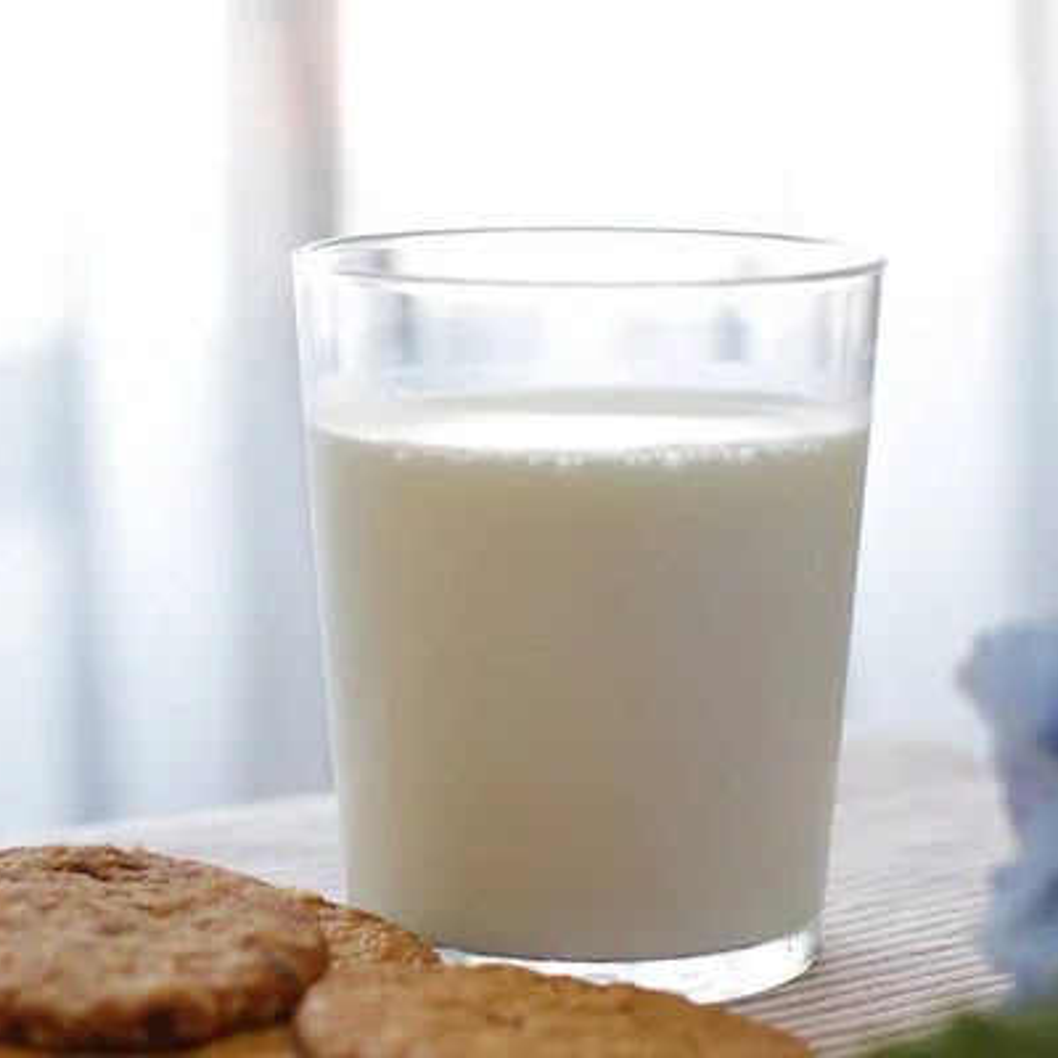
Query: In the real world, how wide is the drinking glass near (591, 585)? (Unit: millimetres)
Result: around 76 mm
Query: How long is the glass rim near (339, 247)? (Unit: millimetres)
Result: around 87 mm
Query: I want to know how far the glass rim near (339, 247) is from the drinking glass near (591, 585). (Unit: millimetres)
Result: around 74 mm
